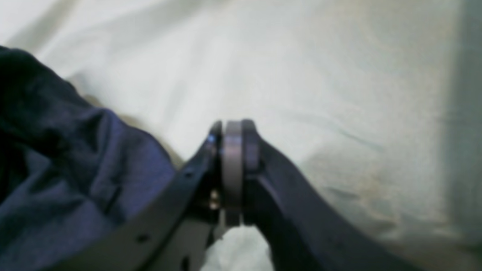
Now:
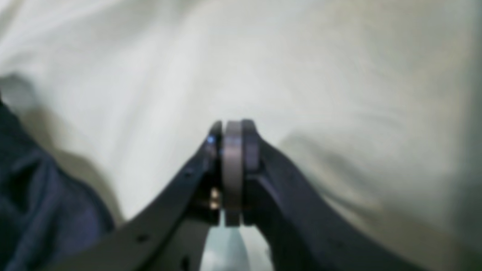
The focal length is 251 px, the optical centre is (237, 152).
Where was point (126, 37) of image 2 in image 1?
[166, 29]
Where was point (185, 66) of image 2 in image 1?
[217, 50]
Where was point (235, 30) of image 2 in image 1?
[257, 23]
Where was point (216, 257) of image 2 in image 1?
hidden
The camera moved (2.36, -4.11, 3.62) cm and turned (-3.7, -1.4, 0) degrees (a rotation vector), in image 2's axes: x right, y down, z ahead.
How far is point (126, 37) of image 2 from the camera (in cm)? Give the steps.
In image 1: (166, 29)
Lens distortion: small
Corrected for the turn = (166, 29) rotated by (3.7, 1.4, 0) degrees = (170, 9)
Disparity in x = 170 - 126 = 44 px
Pixels from centre = 170 - 237 = -67 px
Depth = (focal length * move right - pixels from centre * move ahead) / disparity = (251 * 2.36 - (-67) * 3.62) / 44 = (592.36 - (-242.54)) / 44 = 834.9 / 44 = 19.0 cm
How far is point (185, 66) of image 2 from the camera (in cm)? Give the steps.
In image 1: (217, 50)
Lens distortion: small
Corrected for the turn = (217, 50) rotated by (3.7, 1.4, 0) degrees = (223, 31)
Disparity in x = 223 - 185 = 38 px
Pixels from centre = 223 - 237 = -14 px
Depth = (focal length * move right - pixels from centre * move ahead) / disparity = (251 * 2.36 - (-14) * 3.62) / 38 = (592.36 - (-50.68)) / 38 = 643.04 / 38 = 16.9 cm
